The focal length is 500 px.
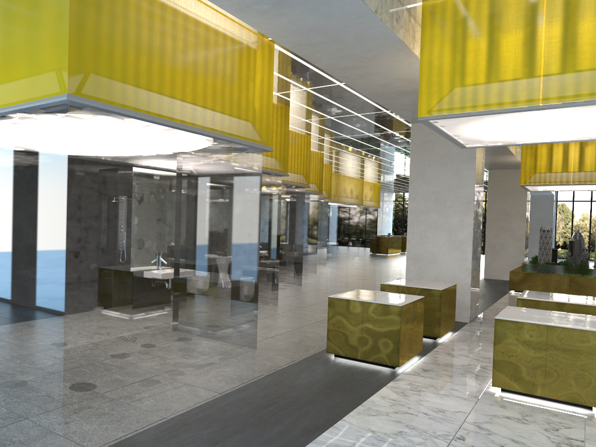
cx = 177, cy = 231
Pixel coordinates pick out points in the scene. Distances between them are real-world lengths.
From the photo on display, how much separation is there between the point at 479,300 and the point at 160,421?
15.3 m

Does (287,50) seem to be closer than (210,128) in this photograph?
No

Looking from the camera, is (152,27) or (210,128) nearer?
(152,27)

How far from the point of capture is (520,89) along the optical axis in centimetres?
681

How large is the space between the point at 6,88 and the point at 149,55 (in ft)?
6.59

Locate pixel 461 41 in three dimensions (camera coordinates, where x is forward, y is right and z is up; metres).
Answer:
(7.27, 4.17, 2.77)

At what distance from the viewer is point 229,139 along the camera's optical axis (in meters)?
8.42

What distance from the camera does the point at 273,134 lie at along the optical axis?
14026mm

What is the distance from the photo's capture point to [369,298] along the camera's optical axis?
9075mm

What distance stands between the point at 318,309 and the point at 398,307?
607cm

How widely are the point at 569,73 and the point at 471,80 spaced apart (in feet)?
3.69

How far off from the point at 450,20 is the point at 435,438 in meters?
5.85

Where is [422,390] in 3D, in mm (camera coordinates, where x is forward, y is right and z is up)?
(7543, 3711, -2426)

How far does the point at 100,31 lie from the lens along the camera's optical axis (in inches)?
245

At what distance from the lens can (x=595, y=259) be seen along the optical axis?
19.5 m

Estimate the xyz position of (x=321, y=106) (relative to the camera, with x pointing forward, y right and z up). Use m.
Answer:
(14.45, 4.21, 3.63)

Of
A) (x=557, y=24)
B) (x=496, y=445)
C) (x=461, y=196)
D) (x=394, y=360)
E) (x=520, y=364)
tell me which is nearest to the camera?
(x=496, y=445)

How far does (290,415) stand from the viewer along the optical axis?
21.1ft

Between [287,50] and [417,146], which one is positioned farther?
[417,146]

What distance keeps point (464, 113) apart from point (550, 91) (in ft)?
3.34

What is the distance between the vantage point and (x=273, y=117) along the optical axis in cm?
1399

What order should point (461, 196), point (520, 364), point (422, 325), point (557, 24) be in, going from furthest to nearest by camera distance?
point (461, 196) → point (422, 325) → point (520, 364) → point (557, 24)

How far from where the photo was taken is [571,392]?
693 centimetres
